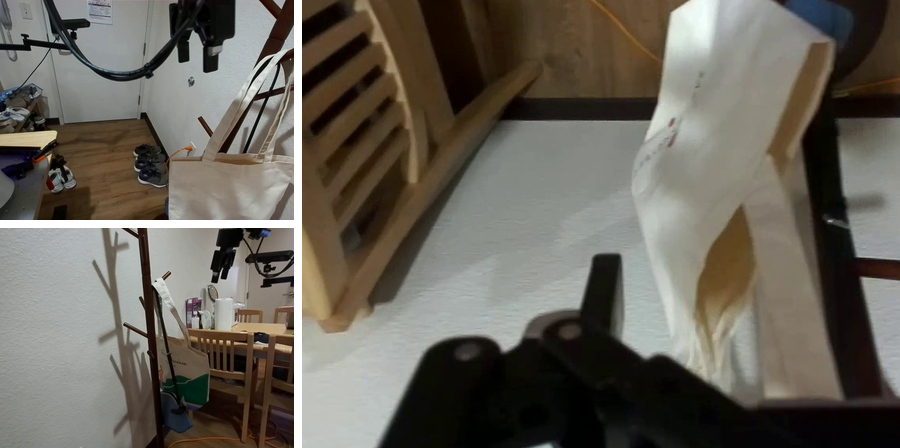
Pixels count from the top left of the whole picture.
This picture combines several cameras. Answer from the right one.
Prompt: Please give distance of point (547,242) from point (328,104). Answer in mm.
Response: It's about 399 millimetres.

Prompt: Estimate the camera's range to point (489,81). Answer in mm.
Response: Somewhere near 1506 millimetres.

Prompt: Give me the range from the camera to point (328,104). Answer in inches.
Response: Its depth is about 29 inches.

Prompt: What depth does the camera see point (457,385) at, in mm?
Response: Depth: 102 millimetres.

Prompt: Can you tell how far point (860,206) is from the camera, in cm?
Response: About 99 centimetres.

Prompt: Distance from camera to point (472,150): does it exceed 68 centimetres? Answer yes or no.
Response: yes

